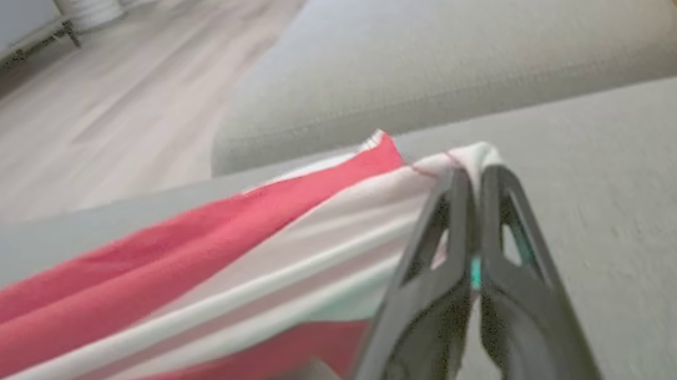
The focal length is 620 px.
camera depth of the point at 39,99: 258 centimeters
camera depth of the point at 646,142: 35 centimeters
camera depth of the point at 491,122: 46 centimeters
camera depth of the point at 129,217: 51 centimeters
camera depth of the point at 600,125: 39 centimeters
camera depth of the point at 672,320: 24 centimeters
